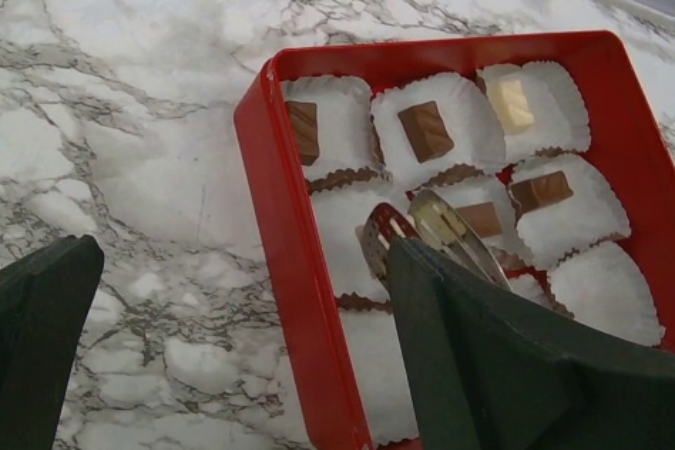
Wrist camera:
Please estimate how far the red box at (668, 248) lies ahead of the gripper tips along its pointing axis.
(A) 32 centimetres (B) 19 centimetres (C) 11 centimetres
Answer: (C)
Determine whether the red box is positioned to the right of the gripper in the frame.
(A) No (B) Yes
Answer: (B)
